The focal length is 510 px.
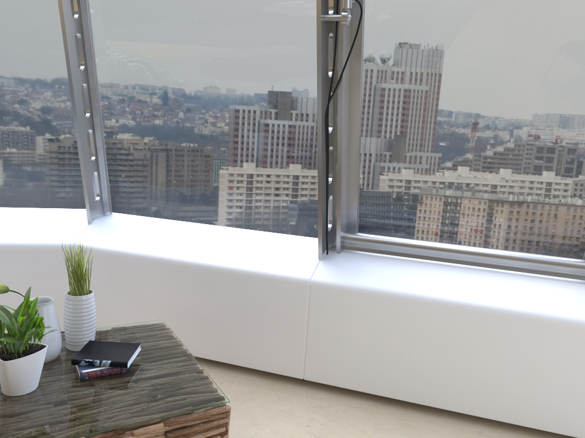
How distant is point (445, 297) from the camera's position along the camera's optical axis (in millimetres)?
2536

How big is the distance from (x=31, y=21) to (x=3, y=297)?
5.55ft

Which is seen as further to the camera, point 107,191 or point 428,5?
point 107,191

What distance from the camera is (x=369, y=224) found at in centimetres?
306

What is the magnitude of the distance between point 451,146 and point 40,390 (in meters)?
2.22

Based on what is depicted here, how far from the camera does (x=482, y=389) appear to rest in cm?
252

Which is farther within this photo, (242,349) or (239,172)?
(239,172)

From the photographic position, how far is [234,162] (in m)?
3.18

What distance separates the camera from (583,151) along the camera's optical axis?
8.28 ft

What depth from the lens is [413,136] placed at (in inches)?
109

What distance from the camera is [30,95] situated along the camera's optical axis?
323 centimetres

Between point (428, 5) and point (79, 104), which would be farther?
point (79, 104)

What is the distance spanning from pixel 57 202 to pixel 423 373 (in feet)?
8.86

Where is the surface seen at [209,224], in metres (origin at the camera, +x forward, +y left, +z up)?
(3.45, 0.56, -0.04)

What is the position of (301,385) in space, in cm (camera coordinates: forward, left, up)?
(287, -5, -94)

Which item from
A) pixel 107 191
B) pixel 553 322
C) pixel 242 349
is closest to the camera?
pixel 553 322

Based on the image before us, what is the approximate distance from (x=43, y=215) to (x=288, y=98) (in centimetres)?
192

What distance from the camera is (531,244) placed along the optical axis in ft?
9.20

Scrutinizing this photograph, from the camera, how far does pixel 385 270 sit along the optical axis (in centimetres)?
278

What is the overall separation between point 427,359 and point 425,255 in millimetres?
576

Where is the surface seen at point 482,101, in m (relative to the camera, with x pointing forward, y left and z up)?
(2.57, -0.96, 0.60)

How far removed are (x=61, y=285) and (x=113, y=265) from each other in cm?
40

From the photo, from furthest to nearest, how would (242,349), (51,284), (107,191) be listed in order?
(107,191) > (51,284) > (242,349)
